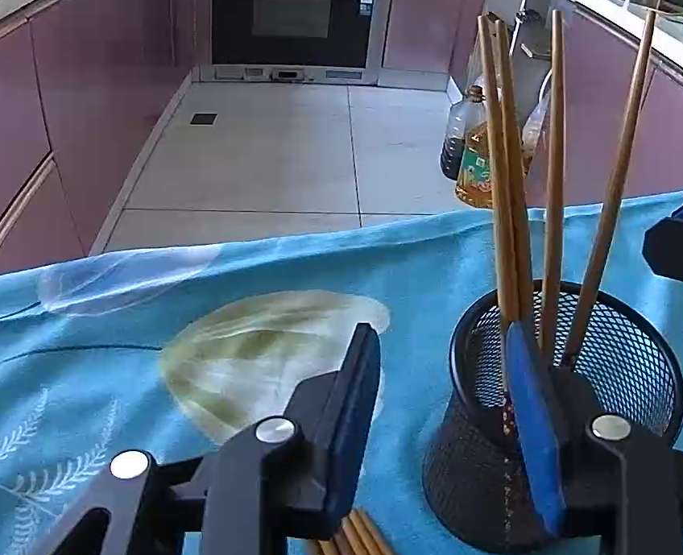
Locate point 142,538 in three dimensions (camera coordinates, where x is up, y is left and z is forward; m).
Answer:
(-0.041, 0.033, 0.066)

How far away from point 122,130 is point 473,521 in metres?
1.559

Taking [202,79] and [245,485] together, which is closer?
[245,485]

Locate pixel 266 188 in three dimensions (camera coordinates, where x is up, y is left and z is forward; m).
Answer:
(0.294, 0.258, 1.662)

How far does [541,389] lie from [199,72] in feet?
8.086

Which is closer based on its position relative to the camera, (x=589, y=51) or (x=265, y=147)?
(x=589, y=51)

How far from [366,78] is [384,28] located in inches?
10.79

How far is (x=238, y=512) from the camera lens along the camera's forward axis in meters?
0.068

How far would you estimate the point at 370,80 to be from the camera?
7.520 ft

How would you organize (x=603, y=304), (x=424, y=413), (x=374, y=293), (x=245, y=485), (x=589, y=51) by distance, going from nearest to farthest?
(x=245, y=485) → (x=603, y=304) → (x=424, y=413) → (x=374, y=293) → (x=589, y=51)

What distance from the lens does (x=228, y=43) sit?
2141 millimetres

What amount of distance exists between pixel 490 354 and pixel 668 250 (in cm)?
7.9

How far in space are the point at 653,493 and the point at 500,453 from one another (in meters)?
0.088

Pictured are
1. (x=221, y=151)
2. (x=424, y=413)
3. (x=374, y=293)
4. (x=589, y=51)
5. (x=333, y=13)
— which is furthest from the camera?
(x=333, y=13)

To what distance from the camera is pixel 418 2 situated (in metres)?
2.003

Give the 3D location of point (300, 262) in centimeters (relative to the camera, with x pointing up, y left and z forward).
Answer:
(0.9, 2.6, 31.7)

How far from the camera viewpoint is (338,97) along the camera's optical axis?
2203 mm

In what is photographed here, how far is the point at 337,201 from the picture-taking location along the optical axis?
163.1 cm

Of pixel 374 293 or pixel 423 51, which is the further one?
pixel 423 51

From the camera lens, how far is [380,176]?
1752 mm

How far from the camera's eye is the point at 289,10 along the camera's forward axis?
2.040m

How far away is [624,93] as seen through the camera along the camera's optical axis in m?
0.887

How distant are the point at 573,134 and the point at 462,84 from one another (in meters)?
1.089
